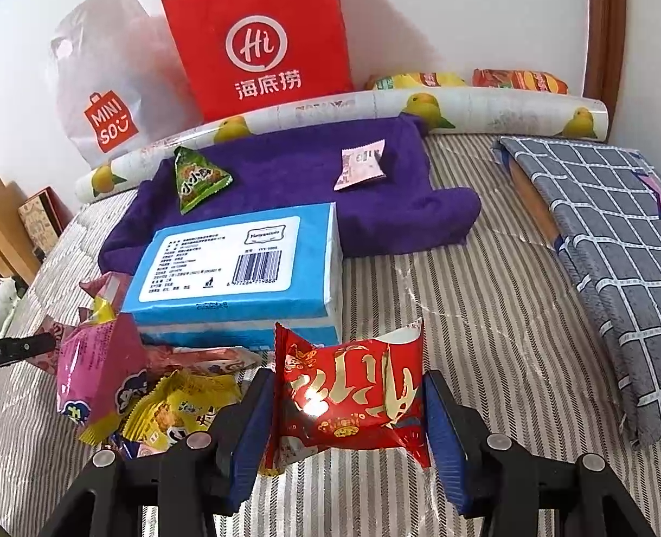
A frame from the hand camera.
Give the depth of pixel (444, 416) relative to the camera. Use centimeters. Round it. 8 cm
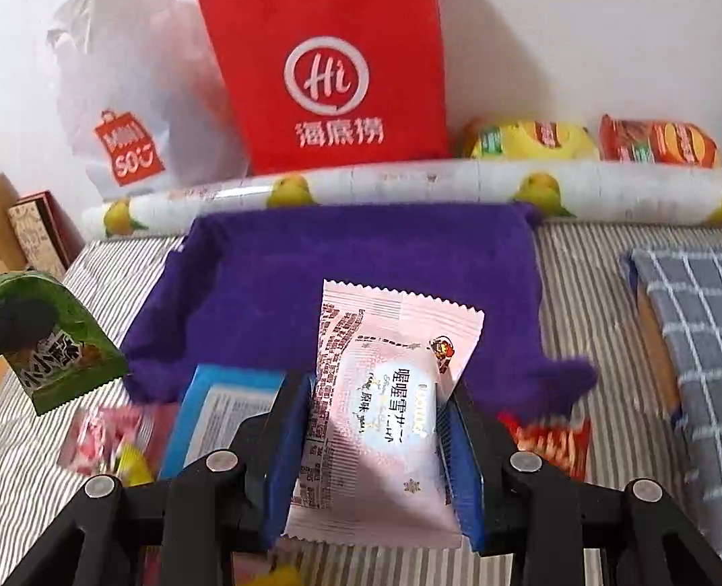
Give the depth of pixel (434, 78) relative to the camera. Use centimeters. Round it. 35 cm
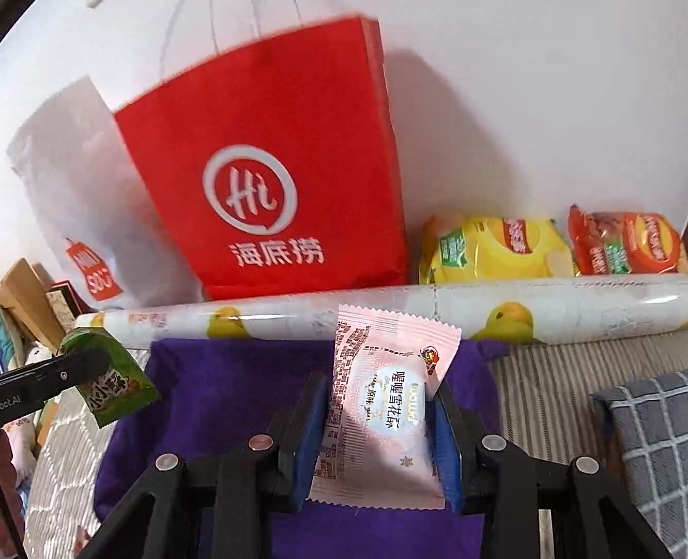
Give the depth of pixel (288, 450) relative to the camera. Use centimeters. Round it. 7 cm
